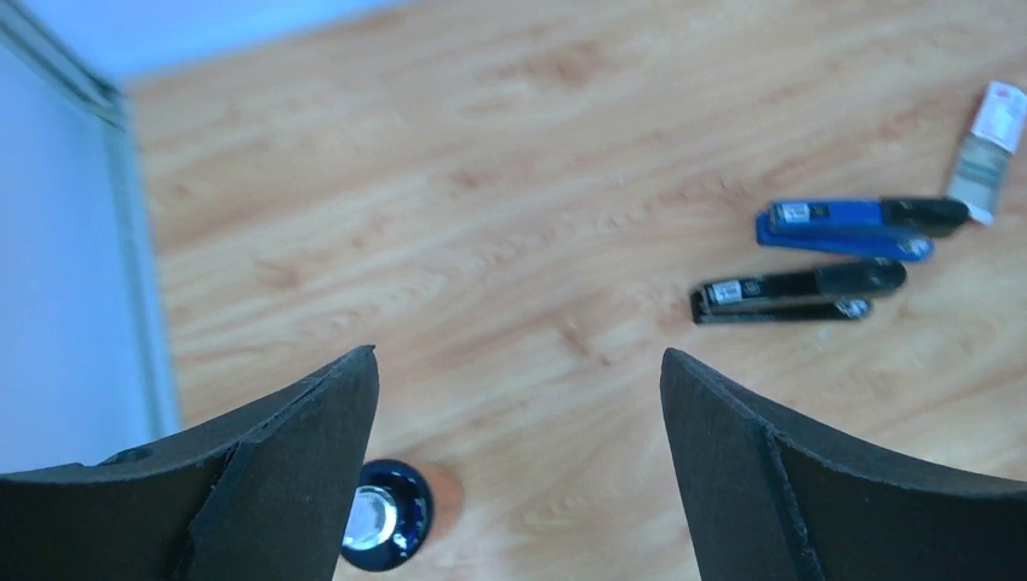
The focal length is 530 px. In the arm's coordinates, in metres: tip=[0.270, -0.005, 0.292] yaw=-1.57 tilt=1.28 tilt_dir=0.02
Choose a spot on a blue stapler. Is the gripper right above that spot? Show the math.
Blue stapler: pixel (871, 229)
Where the gripper would land: (541, 455)
Gap right in the image ≈ 0.273 m
Gap up in the image ≈ 0.177 m
Image right, in the arm's axes = (cos(yaw), sin(yaw)) = (cos(-1.57), sin(-1.57)) = (0.001, -1.000)
Image up, in the arm's axes = (-sin(yaw), cos(yaw)) = (1.000, 0.001)
Move = gap right · image right + gap up · image up = 0.273 · (0.001, -1.000) + 0.177 · (1.000, 0.001) = (0.177, -0.273) m
Target = tip + move = (0.270, -0.005) + (0.177, -0.273) = (0.447, -0.278) m
Distance to move = √(0.177² + (-0.273)²) = 0.325 m
Lined up (within 0.02 m)? 0.325 ≥ 0.02, so no
